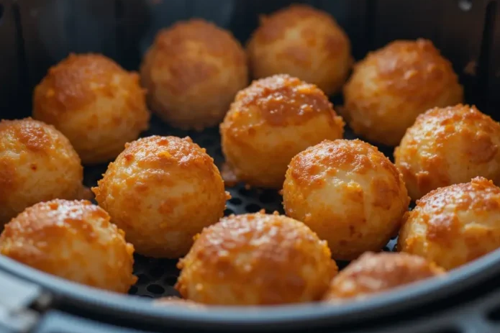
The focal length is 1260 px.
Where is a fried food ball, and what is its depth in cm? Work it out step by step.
Location: (256, 262)
Edge pixels: (178, 267), (332, 258)
Span in the image = √((332 − 178)² + (267 − 258)²) = 154 px
Physical span ≈ 4.3 cm
Depth = focal length × physical span / span in the image = 1260 × 4.3 / 154 = 35.2 cm
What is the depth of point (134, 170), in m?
0.405
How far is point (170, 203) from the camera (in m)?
0.400
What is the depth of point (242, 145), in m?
0.432
